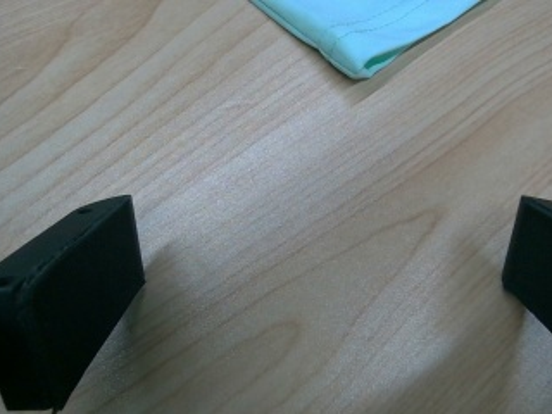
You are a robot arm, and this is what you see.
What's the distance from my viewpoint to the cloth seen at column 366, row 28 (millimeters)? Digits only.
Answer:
122
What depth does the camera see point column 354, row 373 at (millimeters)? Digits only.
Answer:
86
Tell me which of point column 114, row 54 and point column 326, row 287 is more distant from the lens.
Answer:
point column 114, row 54
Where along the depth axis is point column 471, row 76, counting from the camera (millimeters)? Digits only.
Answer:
121
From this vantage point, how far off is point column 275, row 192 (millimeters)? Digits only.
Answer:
106
